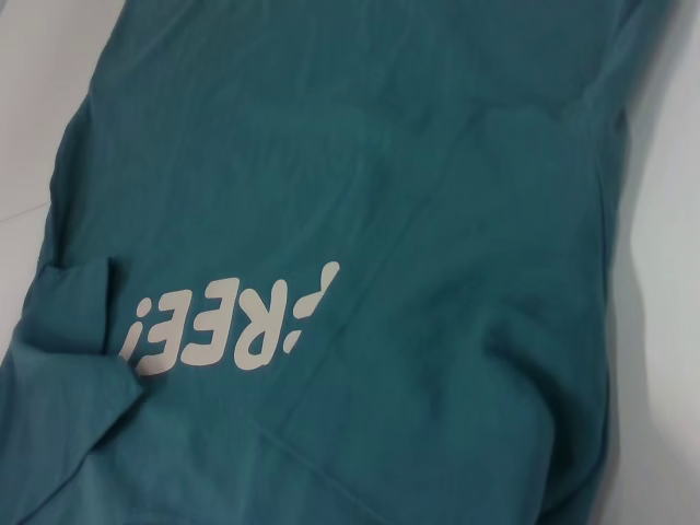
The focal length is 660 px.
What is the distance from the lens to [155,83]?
581mm

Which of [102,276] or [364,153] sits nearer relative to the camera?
[364,153]

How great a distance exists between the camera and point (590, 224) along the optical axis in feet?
0.87

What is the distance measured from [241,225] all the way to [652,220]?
24.4 cm

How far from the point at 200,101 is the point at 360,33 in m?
0.15

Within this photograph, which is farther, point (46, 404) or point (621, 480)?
point (46, 404)

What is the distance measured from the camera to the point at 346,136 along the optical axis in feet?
1.30

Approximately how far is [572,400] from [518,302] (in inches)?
1.87

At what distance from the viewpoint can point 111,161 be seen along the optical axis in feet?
1.84

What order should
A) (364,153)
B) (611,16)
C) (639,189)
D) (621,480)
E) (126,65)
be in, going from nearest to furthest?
(621,480)
(639,189)
(611,16)
(364,153)
(126,65)

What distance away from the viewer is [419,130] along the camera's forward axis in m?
0.36

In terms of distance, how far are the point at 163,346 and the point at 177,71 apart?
0.27 metres

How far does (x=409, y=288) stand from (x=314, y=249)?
7.6 cm

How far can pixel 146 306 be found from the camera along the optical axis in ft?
1.43

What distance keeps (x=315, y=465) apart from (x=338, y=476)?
15mm

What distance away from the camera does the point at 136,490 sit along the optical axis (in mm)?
359

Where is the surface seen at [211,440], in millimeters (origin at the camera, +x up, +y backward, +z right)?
(-91, -344, -75)

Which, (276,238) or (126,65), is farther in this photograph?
(126,65)

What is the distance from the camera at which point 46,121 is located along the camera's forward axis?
70.0cm

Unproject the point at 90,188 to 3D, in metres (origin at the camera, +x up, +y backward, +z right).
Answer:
(0.064, -0.561, -0.223)

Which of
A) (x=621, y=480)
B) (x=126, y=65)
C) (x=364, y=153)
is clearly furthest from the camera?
(x=126, y=65)

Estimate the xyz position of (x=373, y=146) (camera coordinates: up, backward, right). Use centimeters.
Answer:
(6.7, -37.6, 1.0)

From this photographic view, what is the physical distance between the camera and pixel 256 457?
31.9cm
